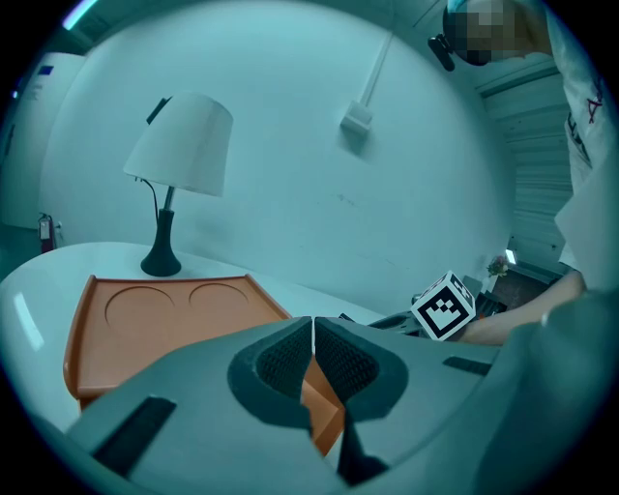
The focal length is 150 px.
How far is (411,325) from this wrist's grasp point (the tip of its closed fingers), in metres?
0.18

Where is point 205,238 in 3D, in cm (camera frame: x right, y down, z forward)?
(-33.2, -2.2, 40.0)

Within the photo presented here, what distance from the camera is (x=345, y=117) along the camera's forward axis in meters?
0.35

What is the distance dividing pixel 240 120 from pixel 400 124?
577mm

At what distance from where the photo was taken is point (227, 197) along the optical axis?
39.0cm

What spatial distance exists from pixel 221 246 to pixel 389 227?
57.3 cm

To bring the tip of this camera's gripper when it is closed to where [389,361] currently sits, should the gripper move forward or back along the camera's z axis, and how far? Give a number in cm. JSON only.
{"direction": "back", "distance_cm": 5.9}

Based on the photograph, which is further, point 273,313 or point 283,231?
point 283,231

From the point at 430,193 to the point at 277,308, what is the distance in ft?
2.31

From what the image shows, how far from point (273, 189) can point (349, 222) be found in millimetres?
261

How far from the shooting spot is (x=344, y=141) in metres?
0.41

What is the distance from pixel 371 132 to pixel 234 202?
1.676ft

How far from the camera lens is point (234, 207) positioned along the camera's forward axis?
0.40 m

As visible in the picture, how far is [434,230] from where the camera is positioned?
54.1 centimetres

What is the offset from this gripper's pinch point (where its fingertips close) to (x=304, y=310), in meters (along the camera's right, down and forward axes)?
(-0.026, 0.111, 0.236)

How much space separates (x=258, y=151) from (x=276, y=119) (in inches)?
4.68

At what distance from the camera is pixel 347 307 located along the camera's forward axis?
43.6cm

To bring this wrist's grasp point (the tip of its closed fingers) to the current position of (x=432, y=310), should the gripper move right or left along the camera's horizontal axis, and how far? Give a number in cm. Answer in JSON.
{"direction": "right", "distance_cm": 15.0}

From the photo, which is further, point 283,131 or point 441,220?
point 441,220

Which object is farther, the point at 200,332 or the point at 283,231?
the point at 283,231

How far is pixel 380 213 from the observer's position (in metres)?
0.48

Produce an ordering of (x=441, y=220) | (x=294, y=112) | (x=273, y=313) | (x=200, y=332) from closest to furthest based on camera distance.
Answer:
(x=200, y=332) < (x=273, y=313) < (x=294, y=112) < (x=441, y=220)

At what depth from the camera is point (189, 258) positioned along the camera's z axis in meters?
0.35

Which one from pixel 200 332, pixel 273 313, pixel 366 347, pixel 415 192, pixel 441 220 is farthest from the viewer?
pixel 441 220

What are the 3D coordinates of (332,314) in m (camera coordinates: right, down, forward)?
(0.056, 0.187, 0.370)

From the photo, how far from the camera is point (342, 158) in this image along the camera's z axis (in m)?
0.42

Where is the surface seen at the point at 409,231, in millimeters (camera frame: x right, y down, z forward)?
(389, -55, 516)
